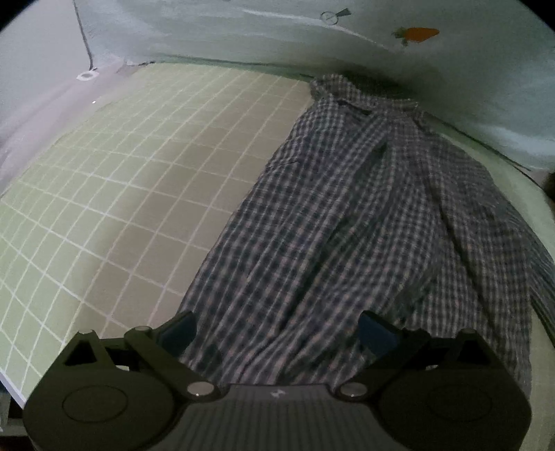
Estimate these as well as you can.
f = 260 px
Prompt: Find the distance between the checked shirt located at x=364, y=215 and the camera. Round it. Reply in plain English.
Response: Looks like 0.21 m.

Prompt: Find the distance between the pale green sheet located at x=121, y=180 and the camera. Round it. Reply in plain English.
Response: Looks like 0.25 m.

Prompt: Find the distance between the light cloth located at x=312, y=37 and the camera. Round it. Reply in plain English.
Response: Looks like 0.32 m.

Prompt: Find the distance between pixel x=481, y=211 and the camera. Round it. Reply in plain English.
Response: Looks like 0.27 m.

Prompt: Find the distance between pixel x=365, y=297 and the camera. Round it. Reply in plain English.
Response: Looks like 0.17 m.

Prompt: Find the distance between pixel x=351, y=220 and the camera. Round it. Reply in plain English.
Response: Looks like 0.21 m.

